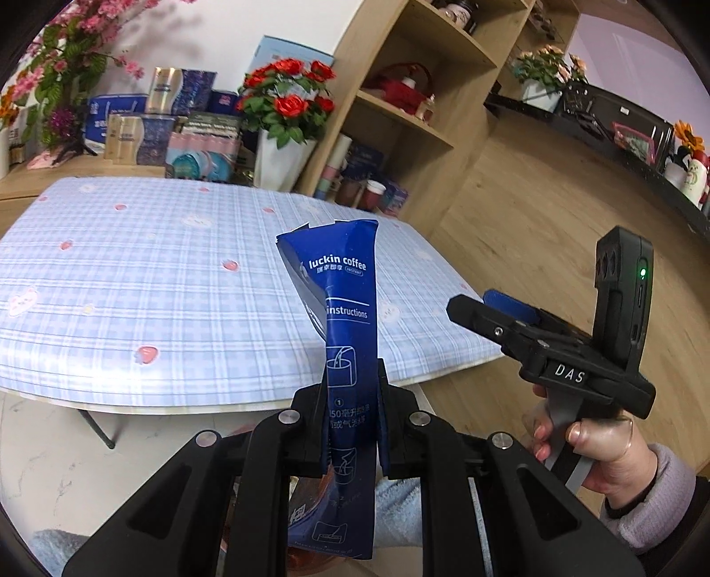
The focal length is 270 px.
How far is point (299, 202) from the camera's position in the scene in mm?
720

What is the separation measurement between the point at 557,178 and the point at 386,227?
594 millimetres

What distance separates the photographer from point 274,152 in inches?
26.05

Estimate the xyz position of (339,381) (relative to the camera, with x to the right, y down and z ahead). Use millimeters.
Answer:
(-4, 27, 83)

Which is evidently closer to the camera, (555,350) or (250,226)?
(555,350)

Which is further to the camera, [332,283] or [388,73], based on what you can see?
[388,73]

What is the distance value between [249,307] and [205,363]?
0.370 ft

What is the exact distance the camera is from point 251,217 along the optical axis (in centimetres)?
55.6

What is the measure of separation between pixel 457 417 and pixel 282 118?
1.124 m

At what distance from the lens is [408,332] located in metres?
0.471

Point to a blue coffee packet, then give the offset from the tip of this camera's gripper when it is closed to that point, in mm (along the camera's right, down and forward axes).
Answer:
(344, 306), offset (-2, -31, -42)

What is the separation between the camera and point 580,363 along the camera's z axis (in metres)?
0.102

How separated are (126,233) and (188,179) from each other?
32.1cm

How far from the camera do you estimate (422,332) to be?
48.6 centimetres

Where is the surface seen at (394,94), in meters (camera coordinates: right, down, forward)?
(0.153, -0.730, 0.790)

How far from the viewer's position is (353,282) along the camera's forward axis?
0.305 feet

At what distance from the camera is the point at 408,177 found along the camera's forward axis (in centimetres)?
101.8

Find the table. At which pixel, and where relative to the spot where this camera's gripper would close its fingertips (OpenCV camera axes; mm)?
(133, 275), offset (-316, -63, 170)

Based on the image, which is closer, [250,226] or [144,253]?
[144,253]
